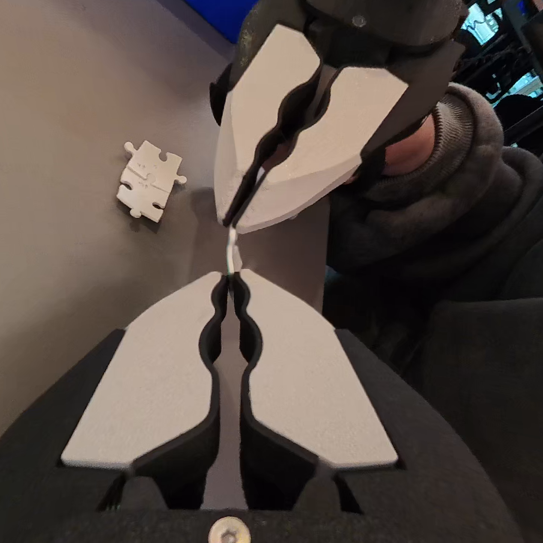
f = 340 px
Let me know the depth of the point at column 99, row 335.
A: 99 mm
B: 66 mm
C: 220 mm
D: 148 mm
D
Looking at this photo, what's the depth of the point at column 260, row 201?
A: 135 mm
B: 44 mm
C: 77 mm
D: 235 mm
A
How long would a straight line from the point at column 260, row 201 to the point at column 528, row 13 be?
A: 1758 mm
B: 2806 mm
B
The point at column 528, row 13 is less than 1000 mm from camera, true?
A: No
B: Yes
A
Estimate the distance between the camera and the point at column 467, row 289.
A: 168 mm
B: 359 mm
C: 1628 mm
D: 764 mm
B
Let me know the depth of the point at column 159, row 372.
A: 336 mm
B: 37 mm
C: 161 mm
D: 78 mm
D
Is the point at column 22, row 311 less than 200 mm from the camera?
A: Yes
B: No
A
